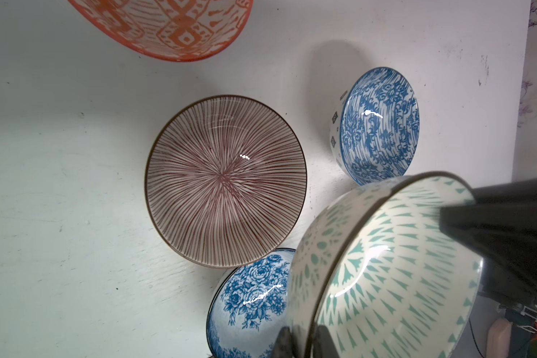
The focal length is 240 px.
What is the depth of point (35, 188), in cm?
17.4
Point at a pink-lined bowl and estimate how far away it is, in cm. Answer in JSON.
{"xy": [225, 180], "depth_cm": 21.3}
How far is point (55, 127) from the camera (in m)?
0.173
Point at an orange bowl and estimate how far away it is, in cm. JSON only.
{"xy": [172, 19], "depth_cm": 18.7}
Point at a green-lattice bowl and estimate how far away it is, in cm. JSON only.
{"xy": [394, 285], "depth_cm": 15.7}
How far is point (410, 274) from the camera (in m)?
0.153
